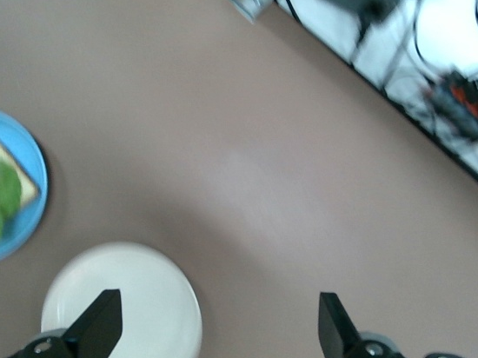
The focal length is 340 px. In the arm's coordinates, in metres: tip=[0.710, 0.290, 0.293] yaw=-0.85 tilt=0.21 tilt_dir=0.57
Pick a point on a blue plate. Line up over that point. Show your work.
Blue plate: pixel (12, 135)
Going straight down, the gripper lands at: (229, 242)
Offset right in the picture ≈ -0.285 m
Offset up in the picture ≈ 0.145 m
Picture right, in the arm's axes = (cos(yaw), sin(yaw)) = (cos(-0.85), sin(-0.85)) = (0.660, -0.751)
Picture up, in the arm's axes = (-sin(yaw), cos(yaw)) = (0.751, 0.660)
Move = offset right × picture right + offset up × picture up = -0.285 × (0.660, -0.751) + 0.145 × (0.751, 0.660) = (-0.079, 0.310) m
New position = tip + move = (0.710, 0.290) + (-0.079, 0.310) = (0.631, 0.600) m
Length of the move = √((-0.079)² + 0.310²) = 0.320 m
Lined up to begin with (within 0.02 m)? 0.320 ≥ 0.02, so no
